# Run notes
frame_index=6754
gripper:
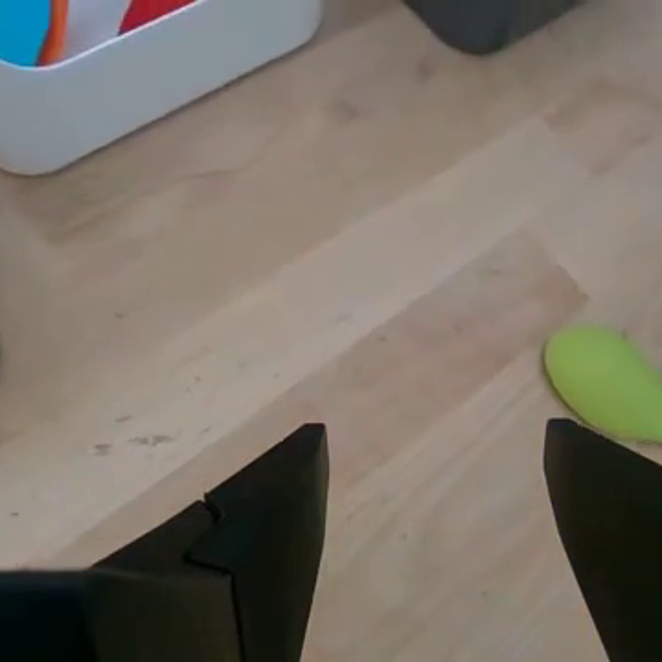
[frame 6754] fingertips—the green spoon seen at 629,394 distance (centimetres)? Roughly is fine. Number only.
18
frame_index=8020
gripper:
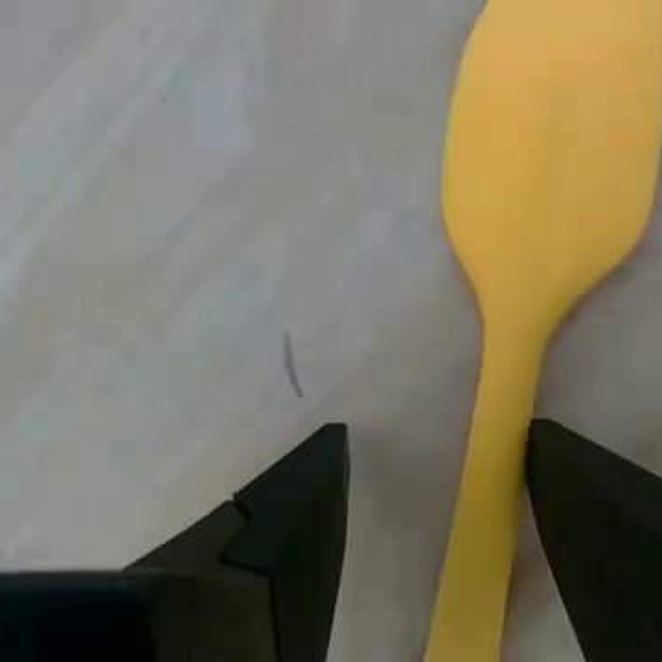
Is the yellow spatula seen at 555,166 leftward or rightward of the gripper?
right
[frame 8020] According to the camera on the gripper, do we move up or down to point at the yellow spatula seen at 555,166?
up
